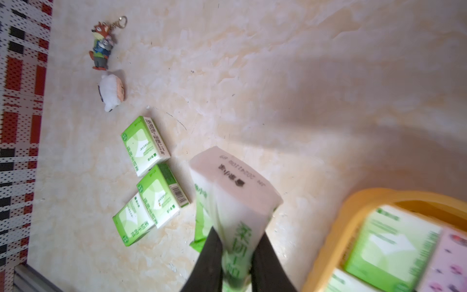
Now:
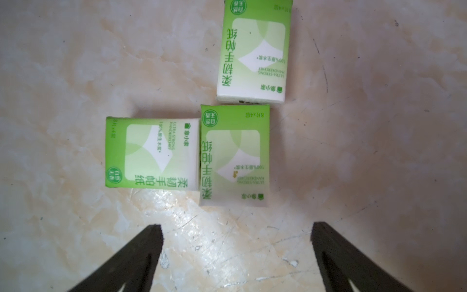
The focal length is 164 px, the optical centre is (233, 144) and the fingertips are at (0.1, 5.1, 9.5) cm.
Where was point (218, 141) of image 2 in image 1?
[147, 195]
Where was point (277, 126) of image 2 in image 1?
[177, 164]
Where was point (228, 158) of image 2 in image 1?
[154, 199]
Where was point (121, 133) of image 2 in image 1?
[118, 220]
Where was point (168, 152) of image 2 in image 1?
[135, 214]
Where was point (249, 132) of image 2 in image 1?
[154, 182]
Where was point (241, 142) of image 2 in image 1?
[154, 189]
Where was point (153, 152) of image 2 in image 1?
[131, 219]
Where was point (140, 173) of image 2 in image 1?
[131, 231]
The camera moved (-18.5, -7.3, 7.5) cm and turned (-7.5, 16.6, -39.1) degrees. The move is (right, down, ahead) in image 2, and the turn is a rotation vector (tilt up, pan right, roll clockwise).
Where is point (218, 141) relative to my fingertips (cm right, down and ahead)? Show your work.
Match in image 1: (147, 195)
Lens distortion: small
Corrected for the turn = (147, 195) rotated by (7.5, -16.6, 39.1) degrees = (68, 85)
Parallax in x = 68 - 218 = -150 px
Pixels from centre = 68 - 233 = -165 px
Depth = (focal length * move right - pixels from centre * move ahead) / parallax = (164 * (-18.5) - (-165) * 7.5) / (-150) = (-3034 - (-1237.5)) / (-150) = -1796.5 / (-150) = 12.0 cm
Right of the camera = (x - centre x) * depth / focal length = (218 - 233) * 12.0 / 164 = -1.1 cm
Down from the camera = (y - centre y) * depth / focal length = (141 - 144) * 12.0 / 164 = -0.2 cm
Offset = (right, down, depth) - fingertips = (-1.1, -0.2, 12.0) - (0.1, 5.1, 9.5) = (-1.2, -5.3, 2.5) cm
Between the fingers? no
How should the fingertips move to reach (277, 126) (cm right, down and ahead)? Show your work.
Match in image 1: (177, 164)
Lens distortion: small
Corrected for the turn = (177, 164) rotated by (7.5, -16.6, 39.1) degrees = (127, 81)
Parallax in x = 127 - 277 = -150 px
Pixels from centre = 127 - 233 = -106 px
Depth = (focal length * move right - pixels from centre * move ahead) / parallax = (164 * (-18.5) - (-106) * 7.5) / (-150) = (-3034 - (-795)) / (-150) = -2239 / (-150) = 14.9 cm
Right of the camera = (x - centre x) * depth / focal length = (277 - 233) * 14.9 / 164 = 4.0 cm
Down from the camera = (y - centre y) * depth / focal length = (126 - 144) * 14.9 / 164 = -1.6 cm
Offset = (right, down, depth) - fingertips = (4.0, -1.6, 14.9) - (0.1, 5.1, 9.5) = (3.9, -6.7, 5.4) cm
Between the fingers? no
